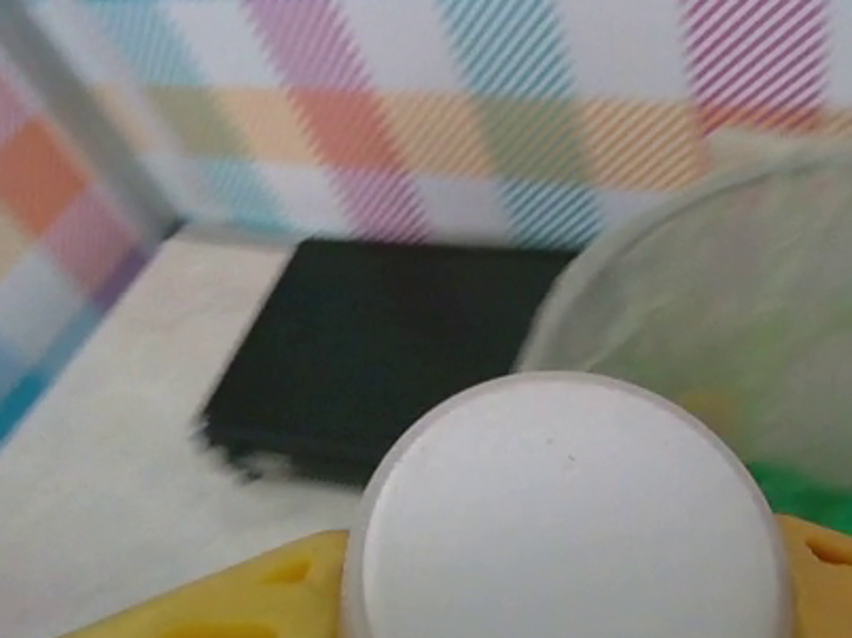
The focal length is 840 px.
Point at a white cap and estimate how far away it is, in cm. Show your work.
Pixel: (566, 588)
Edges: (346, 570), (785, 570)
Size in pixels = 785 − 346 = 439 px
True size ≈ 3.6 cm
Depth = focal length × true size ÷ size in pixels = 840 × 3.6 ÷ 439 = 6.9 cm
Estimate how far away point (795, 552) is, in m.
0.08
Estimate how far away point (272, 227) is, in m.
0.88
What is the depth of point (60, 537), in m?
0.65
